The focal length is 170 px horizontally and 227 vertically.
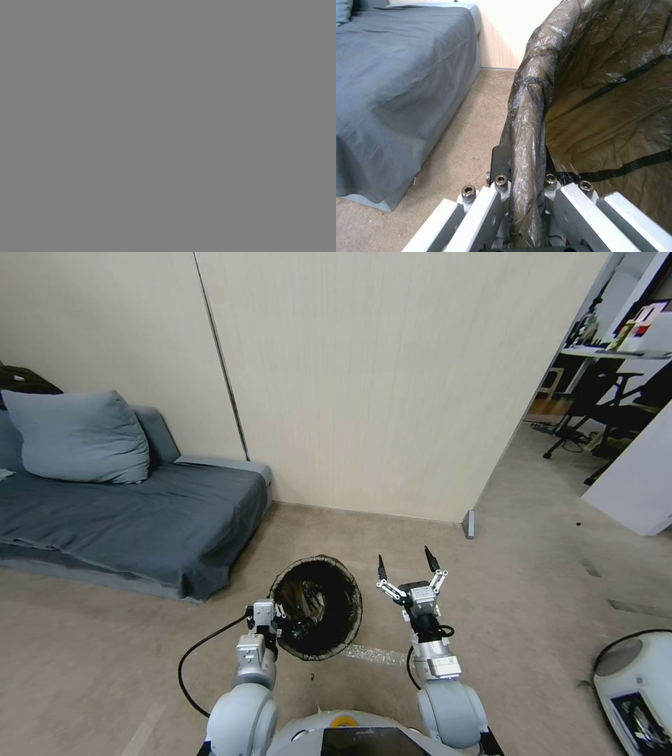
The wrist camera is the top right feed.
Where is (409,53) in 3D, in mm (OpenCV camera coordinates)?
(-266, -158, 480)

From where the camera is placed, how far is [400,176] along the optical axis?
0.41 meters

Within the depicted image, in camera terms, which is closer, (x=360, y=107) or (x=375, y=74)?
(x=360, y=107)

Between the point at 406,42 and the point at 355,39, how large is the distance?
8.23 inches

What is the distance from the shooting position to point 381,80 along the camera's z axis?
0.39 meters

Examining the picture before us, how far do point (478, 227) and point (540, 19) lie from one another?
0.93 metres

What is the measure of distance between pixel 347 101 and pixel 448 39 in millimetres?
358

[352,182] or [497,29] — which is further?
[497,29]

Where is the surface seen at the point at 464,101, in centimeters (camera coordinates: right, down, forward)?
(-20.0, -10.0, 86.9)

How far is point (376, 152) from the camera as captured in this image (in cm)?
36.1

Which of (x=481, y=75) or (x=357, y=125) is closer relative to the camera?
(x=357, y=125)

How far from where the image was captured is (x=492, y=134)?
27.63 inches

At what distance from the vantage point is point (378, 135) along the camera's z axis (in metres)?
0.36

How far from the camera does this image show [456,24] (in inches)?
26.82

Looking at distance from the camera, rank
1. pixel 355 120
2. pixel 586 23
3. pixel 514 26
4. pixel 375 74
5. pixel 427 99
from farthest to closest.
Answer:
pixel 514 26 > pixel 427 99 > pixel 375 74 > pixel 355 120 > pixel 586 23

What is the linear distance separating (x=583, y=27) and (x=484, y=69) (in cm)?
95.0

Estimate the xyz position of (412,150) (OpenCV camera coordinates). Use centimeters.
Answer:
(-22.7, 4.2, 42.4)

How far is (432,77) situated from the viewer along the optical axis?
0.53m

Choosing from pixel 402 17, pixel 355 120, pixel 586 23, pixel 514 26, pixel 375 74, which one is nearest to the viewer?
pixel 586 23

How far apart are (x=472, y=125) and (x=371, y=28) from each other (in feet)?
1.54

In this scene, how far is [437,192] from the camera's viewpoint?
552mm

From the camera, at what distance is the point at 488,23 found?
94.0 cm

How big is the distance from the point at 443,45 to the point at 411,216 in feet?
1.38
